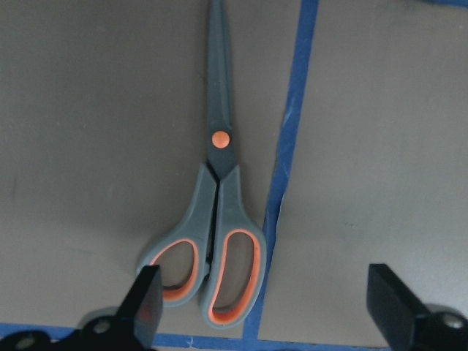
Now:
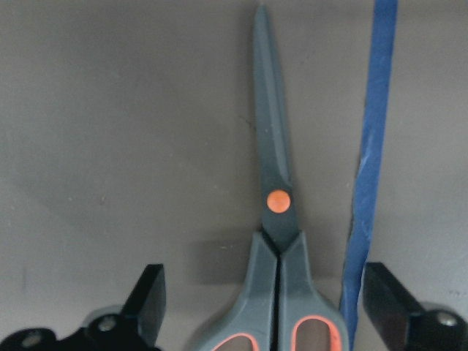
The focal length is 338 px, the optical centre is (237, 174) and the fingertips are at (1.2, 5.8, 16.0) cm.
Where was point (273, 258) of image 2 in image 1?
[213, 183]
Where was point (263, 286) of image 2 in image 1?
[205, 204]
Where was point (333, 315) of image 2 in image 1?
[256, 230]
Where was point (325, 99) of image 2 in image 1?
[261, 66]
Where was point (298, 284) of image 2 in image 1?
[231, 204]
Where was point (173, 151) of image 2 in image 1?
[143, 93]
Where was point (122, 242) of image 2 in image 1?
[97, 163]
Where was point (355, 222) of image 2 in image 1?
[277, 163]
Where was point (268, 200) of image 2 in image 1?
[212, 138]
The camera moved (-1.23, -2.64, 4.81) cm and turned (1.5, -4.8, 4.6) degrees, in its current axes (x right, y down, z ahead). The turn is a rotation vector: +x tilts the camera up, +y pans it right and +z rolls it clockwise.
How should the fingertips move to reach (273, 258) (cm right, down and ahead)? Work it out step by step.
Match in image 1: (213, 183)
Lens distortion: small
Without the rotation = (213, 183) rotated by (-1.5, 4.8, -4.6) degrees = (242, 193)
Disparity in y = 193 − 258 = -65 px
Pixels from centre = 193 − 174 = 19 px
Depth = (focal length × move down − pixels from centre × move ahead) / disparity = (338 × (-2.64) − 19 × 4.81) / (-65) = (-892.32 − 91.39) / (-65) = -983.71 / (-65) = 15.1 cm
Right of the camera = (x − centre x) × depth / focal length = (273 − 237) × 15.1 / 338 = 1.6 cm
Down from the camera = (y − centre y) × depth / focal length = (258 − 174) × 15.1 / 338 = 3.8 cm
Offset = (right, down, depth) − fingertips = (1.6, 3.8, 15.1) − (1.2, 5.8, 16.0) = (0.4, -2.0, -0.9) cm
Between the fingers? no
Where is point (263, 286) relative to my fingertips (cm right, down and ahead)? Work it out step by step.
Match in image 1: (205, 204)
Lens distortion: small
Without the rotation = (205, 204) rotated by (-1.5, 4.8, -4.6) degrees = (236, 214)
Disparity in y = 214 − 286 = -72 px
Pixels from centre = 214 − 174 = 40 px
Depth = (focal length × move down − pixels from centre × move ahead) / disparity = (338 × (-2.64) − 40 × 4.81) / (-72) = (-892.32 − 192.4) / (-72) = -1084.72 / (-72) = 15.1 cm
Right of the camera = (x − centre x) × depth / focal length = (263 − 237) × 15.1 / 338 = 1.2 cm
Down from the camera = (y − centre y) × depth / focal length = (286 − 174) × 15.1 / 338 = 5.0 cm
Offset = (right, down, depth) − fingertips = (1.2, 5.0, 15.1) − (1.2, 5.8, 16.0) = (0.0, -0.8, -0.9) cm
Between the fingers? yes
